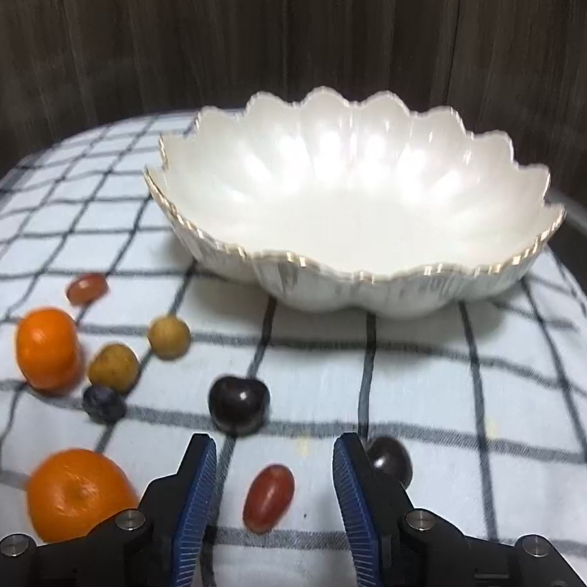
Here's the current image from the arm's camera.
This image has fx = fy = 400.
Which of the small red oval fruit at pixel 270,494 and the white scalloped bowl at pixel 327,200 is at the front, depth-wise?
the small red oval fruit
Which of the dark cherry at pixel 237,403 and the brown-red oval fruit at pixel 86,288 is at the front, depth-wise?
the dark cherry
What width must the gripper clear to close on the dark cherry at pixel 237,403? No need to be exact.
3 centimeters
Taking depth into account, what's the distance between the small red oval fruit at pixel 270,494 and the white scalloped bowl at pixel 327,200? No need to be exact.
24 centimeters
